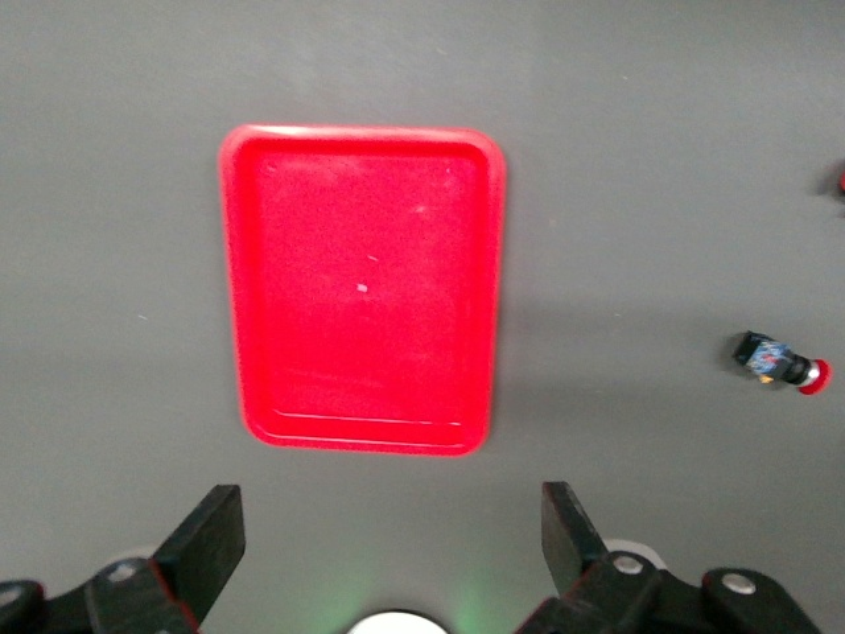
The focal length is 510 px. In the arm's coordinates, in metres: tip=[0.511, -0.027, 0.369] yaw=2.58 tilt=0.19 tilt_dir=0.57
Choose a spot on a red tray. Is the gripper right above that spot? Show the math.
Red tray: at (365, 230)
Spot straight below the gripper: (446, 288)
Error right in the picture ≈ -0.081 m
Error up in the picture ≈ 0.060 m
Picture right, in the arm's axes = (cos(yaw), sin(yaw)) = (cos(2.58), sin(2.58)) = (-0.846, 0.533)
Picture up, in the arm's axes = (-sin(yaw), cos(yaw)) = (-0.533, -0.846)
Move = error right * picture right + error up * picture up = -0.081 * (-0.846, 0.533) + 0.060 * (-0.533, -0.846) = (0.037, -0.094) m
Goal = tip + move = (0.511, -0.027) + (0.037, -0.094) = (0.548, -0.121) m
Length of the move = sqrt(0.037^2 + (-0.094)^2) = 0.101 m
Lined up (within 0.02 m)? 0.101 >= 0.02, so no
